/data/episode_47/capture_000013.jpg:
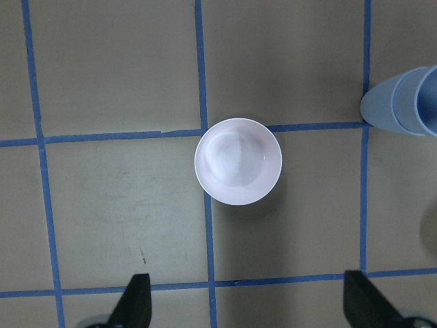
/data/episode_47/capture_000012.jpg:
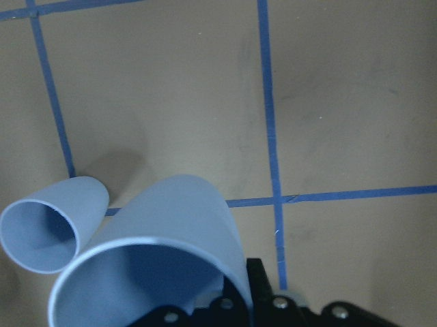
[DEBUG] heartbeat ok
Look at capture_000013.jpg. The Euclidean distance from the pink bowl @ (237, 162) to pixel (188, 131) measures 9 cm.
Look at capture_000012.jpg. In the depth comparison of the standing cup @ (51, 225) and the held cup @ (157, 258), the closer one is the held cup.
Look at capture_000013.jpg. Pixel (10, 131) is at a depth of 46 cm.
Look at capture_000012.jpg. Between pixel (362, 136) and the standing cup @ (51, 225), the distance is 36 cm.
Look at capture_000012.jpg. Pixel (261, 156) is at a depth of 36 cm.
